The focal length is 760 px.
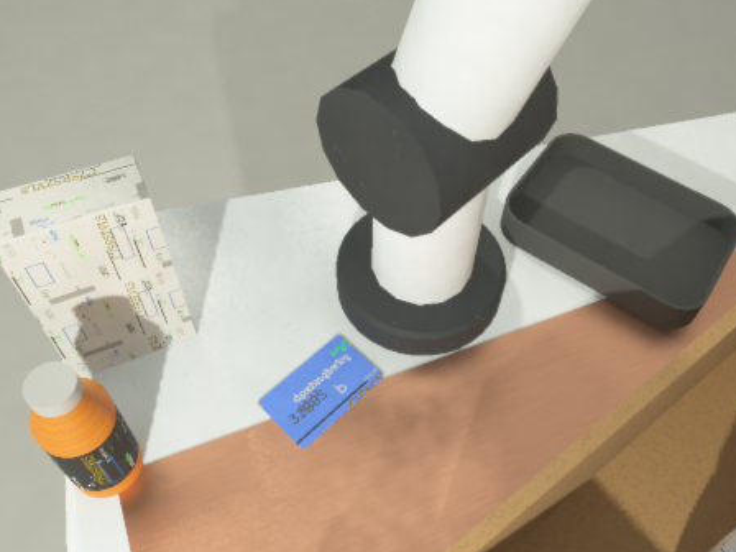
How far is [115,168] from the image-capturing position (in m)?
0.504

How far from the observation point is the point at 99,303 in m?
0.551

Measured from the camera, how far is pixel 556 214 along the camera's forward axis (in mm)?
704

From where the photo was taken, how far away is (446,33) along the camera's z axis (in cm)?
38.0

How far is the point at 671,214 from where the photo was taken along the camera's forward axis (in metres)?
0.706

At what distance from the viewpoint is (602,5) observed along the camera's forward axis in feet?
6.765

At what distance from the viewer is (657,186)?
2.317 ft

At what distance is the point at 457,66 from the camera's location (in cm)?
39.2
